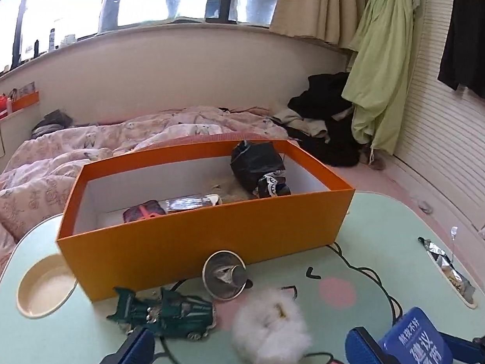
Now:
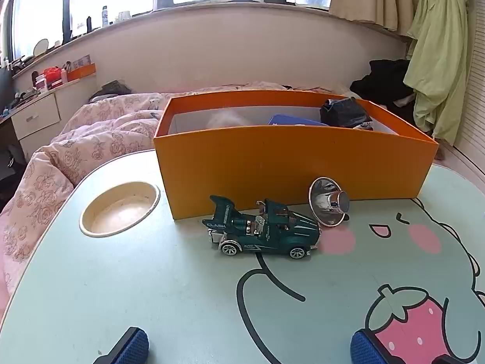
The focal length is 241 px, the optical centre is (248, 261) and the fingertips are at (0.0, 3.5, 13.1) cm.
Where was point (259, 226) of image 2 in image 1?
[156, 317]
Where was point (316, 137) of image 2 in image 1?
[211, 216]
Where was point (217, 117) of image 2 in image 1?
[129, 179]
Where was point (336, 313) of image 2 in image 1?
out of view
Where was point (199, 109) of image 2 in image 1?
[112, 173]
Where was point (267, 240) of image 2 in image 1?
[164, 328]
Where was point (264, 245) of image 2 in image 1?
[162, 332]
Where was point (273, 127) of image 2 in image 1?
[165, 217]
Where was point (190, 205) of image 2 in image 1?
[102, 290]
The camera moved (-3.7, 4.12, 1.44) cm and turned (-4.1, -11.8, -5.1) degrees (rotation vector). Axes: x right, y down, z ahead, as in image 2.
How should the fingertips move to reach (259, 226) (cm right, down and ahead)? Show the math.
Match in image 1: (156, 317)
Lens distortion: small
With the camera's turn undone = (156, 317) rotated by (4.1, 11.8, 5.1) degrees = (207, 291)
Shift in y = 291 - 226 = 65 px
Pixels from centre = 291 - 261 = 30 px
Depth = (focal length × move down - pixels from centre × move ahead) / shift = (241 × 4.12 - 30 × 1.44) / 65 = (992.92 - 43.2) / 65 = 949.72 / 65 = 14.6 cm
Right of the camera = (x - centre x) × depth / focal length = (259 - 248) × 14.6 / 241 = 0.7 cm
Down from the camera = (y - centre y) × depth / focal length = (226 - 261) × 14.6 / 241 = -2.1 cm
Offset = (right, down, depth) - fingertips = (0.7, -2.1, 14.6) - (0.0, 3.5, 13.1) = (0.7, -5.6, 1.5) cm
Would closing now pinch that exact spot? no
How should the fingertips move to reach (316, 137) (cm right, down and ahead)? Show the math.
Match in image 1: (211, 216)
Lens distortion: too large to triangulate
Depth ≈ 13.7 cm
Right of the camera ≈ 4.4 cm
Down from the camera ≈ -8.1 cm
Offset = (right, down, depth) - fingertips = (4.4, -8.1, 13.7) - (0.0, 3.5, 13.1) = (4.4, -11.6, 0.6) cm
Would closing now pinch that exact spot? no
